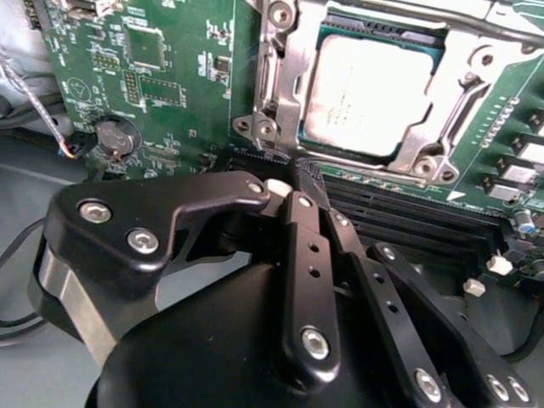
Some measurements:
The spot at pixel (471,54) further away than the spot at pixel (74,321)? Yes or no?

Yes

For this image, determine the depth of the spot at pixel (210,36).

~13.2 centimeters

Depth to the spot at pixel (291,384), please.

~6.2 centimeters

Report the depth value at the spot at pixel (219,35).

~13.1 centimeters

